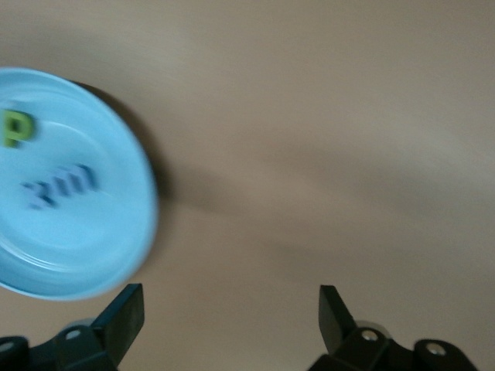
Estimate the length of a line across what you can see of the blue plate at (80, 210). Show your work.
Physical size ≈ 18.5 cm
Edges: (78, 86), (78, 298)
Size in the image = 298 - 86 = 212 px
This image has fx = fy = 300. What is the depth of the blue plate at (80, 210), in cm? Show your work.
Depth = focal length × physical size / size in the image = 300 × 18.5 / 212 = 26.2 cm
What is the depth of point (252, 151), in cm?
25.9
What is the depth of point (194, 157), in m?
0.26
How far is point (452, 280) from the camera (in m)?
0.28
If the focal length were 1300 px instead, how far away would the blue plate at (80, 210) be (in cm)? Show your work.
Depth = focal length × physical size / size in the image = 1300 × 18.5 / 212 = 113.4 cm
